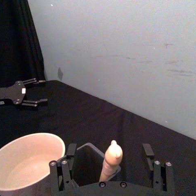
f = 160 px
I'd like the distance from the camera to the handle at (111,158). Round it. 16 centimeters from the camera.
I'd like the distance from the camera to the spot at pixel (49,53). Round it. 90 centimeters from the camera.
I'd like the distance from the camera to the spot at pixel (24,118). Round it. 55 centimeters from the camera.
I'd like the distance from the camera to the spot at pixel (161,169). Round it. 13 centimeters from the camera.
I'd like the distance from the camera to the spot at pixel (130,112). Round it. 52 centimeters from the camera.
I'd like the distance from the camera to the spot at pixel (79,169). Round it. 23 centimeters from the camera.
